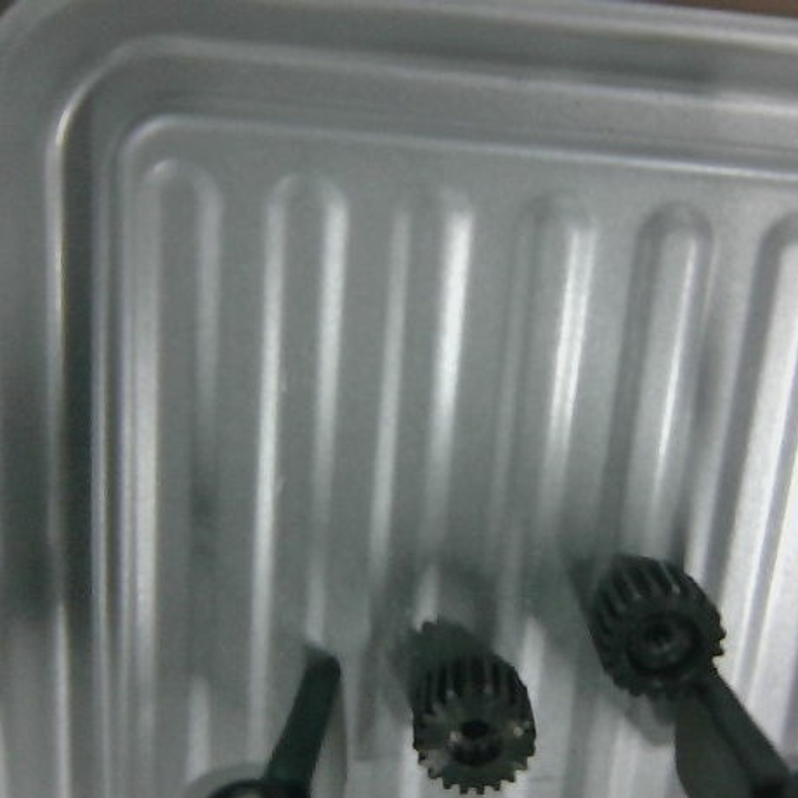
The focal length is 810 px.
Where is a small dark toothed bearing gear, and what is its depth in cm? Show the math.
Location: (658, 634)
Edge pixels: (593, 600), (713, 659)
Size in pixels = sqrt((713 - 593)**2 + (659 - 600)**2) = 134 px
True size ~ 2.2 cm
Distance = focal length * true size / size in pixels = 810 * 2.2 / 134 = 13.3 cm
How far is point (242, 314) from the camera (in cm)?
13.2
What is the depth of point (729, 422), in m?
0.137
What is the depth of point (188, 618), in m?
0.144
